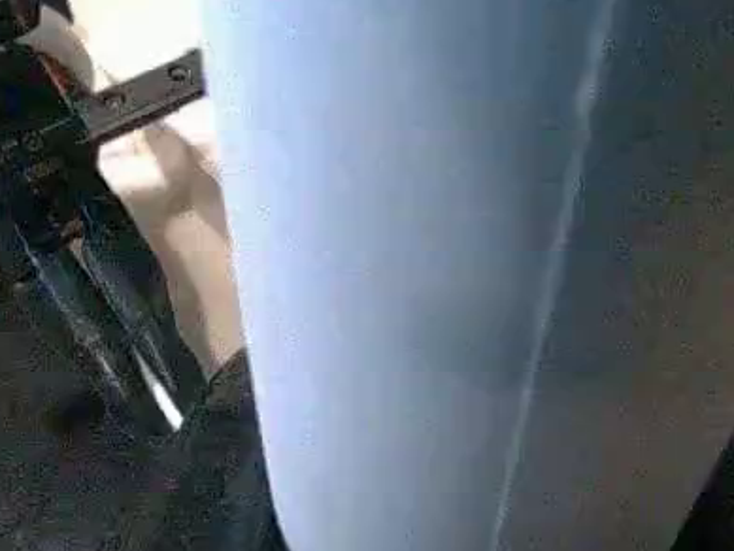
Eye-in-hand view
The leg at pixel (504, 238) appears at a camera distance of 1.7 inches.
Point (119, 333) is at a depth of 7.8 inches.
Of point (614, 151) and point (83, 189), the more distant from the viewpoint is point (83, 189).
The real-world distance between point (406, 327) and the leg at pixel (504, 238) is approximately 0.4 inches.
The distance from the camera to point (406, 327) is 1.9 inches.
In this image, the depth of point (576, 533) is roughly 2.3 inches.
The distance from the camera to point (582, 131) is 1.5 inches.
